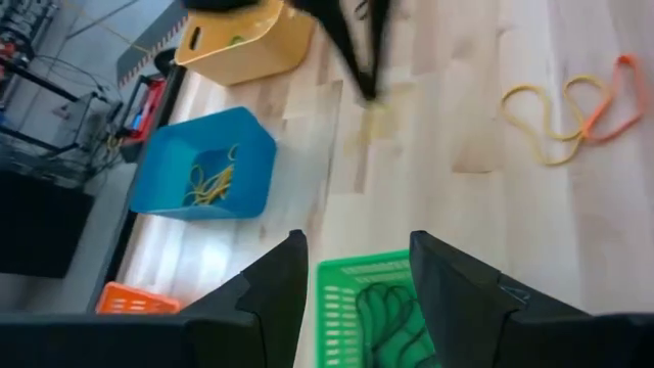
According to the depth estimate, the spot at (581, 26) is 29.6 centimeters from the camera.
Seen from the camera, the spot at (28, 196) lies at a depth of 208.8 centimeters.
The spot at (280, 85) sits 47.9 centimeters from the camera.
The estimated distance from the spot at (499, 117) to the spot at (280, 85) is 29.9 centimeters.
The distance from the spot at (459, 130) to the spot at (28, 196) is 271.0 centimeters.
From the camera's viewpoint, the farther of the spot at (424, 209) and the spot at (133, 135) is the spot at (133, 135).
